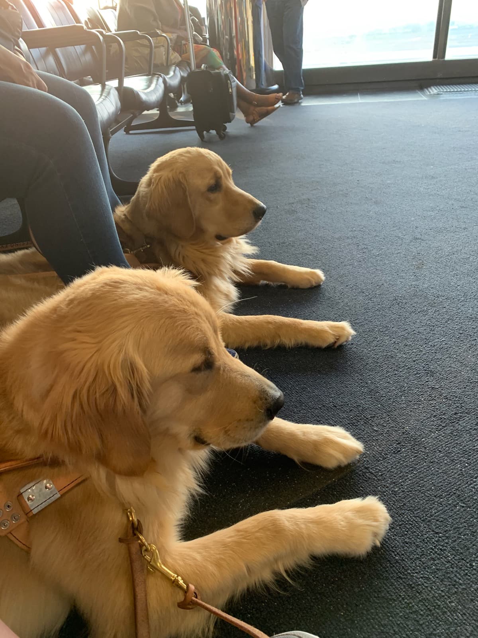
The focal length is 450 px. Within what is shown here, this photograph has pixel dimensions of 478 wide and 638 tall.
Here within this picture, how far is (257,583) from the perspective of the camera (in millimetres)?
1191

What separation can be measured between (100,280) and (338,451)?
0.93m

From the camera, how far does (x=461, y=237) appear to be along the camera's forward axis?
2.80 metres

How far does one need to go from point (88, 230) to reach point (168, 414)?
0.97 meters

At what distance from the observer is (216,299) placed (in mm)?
2277

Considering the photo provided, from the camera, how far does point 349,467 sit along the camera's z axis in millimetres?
1492

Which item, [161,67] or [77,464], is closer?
[77,464]

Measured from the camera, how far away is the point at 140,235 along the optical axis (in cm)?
228

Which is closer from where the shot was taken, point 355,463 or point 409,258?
point 355,463

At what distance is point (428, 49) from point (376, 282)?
7.03 m

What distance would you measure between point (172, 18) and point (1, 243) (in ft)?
16.2

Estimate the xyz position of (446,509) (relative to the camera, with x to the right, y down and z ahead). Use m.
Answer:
(0.62, 0.56, 1.34)

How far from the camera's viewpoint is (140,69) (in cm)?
584

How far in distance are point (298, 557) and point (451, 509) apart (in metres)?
0.49

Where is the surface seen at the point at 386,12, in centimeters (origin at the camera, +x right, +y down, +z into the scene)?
(260, -538, 793)

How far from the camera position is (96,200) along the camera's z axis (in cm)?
177

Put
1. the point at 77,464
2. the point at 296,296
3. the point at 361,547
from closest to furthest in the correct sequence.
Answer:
1. the point at 77,464
2. the point at 361,547
3. the point at 296,296

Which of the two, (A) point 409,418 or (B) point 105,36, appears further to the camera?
(B) point 105,36

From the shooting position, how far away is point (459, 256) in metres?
2.60

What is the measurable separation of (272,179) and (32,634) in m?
3.69

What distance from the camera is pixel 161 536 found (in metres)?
1.15

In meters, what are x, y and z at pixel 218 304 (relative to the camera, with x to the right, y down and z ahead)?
(-0.11, -0.08, 2.28)

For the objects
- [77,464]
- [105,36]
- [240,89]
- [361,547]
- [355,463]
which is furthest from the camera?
[240,89]
